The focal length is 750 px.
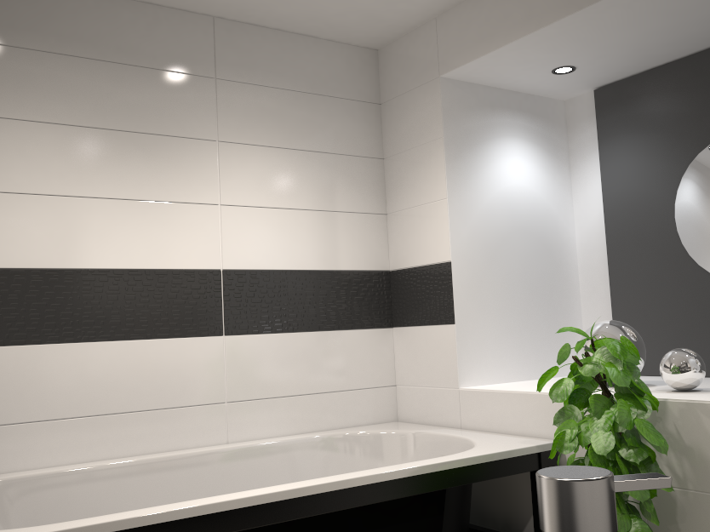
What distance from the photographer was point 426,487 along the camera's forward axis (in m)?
2.46

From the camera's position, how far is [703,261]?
3227 millimetres

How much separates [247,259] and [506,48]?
1405 millimetres

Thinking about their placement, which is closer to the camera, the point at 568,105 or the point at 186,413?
the point at 186,413

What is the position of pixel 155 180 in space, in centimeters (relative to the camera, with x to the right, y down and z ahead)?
(-82, -35, 308)

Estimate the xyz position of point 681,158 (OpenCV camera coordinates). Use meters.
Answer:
(1.43, -0.47, 3.32)

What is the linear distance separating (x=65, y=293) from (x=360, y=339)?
1.36m

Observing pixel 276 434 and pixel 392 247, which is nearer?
pixel 276 434

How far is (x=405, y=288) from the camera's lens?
361 centimetres

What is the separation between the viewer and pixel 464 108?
3483 mm

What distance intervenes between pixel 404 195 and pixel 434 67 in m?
0.61

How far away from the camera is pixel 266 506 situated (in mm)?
2141

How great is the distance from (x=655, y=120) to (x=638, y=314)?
89cm

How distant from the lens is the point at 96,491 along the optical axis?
8.98 feet

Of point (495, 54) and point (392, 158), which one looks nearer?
point (495, 54)

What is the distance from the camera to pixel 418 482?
2.45m

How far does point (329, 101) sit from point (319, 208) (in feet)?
1.73

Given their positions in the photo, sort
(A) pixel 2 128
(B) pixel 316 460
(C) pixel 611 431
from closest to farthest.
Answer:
(C) pixel 611 431
(A) pixel 2 128
(B) pixel 316 460

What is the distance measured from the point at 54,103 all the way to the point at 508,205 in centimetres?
204

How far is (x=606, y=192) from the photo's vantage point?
365 centimetres

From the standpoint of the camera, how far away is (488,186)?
3.52 metres

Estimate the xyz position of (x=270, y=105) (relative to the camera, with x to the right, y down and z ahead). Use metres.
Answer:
(-0.39, -0.73, 3.42)

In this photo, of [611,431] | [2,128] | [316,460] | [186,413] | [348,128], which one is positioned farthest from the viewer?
[348,128]
